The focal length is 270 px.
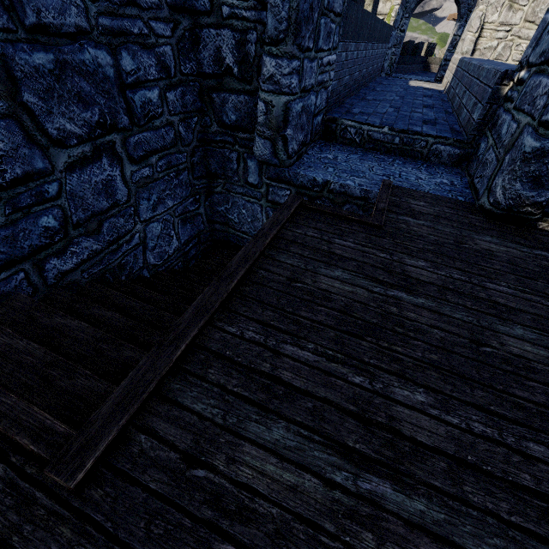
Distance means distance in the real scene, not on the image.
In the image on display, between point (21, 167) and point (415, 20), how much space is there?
10189 centimetres

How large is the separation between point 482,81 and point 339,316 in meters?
5.98

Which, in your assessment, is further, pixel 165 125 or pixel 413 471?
pixel 165 125

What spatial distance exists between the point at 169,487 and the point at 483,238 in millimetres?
3873

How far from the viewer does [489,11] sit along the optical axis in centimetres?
1025

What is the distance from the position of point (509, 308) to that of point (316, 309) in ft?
5.66

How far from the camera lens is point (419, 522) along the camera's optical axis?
4.19ft

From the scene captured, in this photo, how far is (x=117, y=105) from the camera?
3.14 metres

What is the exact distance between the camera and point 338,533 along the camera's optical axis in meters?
1.23

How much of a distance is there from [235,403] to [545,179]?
404 centimetres

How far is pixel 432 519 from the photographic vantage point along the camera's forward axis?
4.23 feet

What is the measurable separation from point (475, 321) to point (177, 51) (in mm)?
4691

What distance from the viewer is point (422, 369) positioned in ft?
6.18

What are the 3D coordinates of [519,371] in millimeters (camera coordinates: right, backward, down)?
(1724, -1933, 685)

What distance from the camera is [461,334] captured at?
2.14m

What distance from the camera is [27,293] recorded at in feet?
9.44

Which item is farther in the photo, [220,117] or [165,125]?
[220,117]

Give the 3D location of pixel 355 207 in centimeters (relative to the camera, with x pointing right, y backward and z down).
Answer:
(130, -439, -108)

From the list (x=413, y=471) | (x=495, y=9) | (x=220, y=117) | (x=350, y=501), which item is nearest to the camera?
(x=350, y=501)

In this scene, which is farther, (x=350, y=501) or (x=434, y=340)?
(x=434, y=340)

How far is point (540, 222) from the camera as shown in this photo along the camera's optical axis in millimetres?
3559

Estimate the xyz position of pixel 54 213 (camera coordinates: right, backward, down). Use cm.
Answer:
(-230, -287, -64)

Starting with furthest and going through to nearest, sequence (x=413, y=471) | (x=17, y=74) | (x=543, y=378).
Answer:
(x=17, y=74)
(x=543, y=378)
(x=413, y=471)
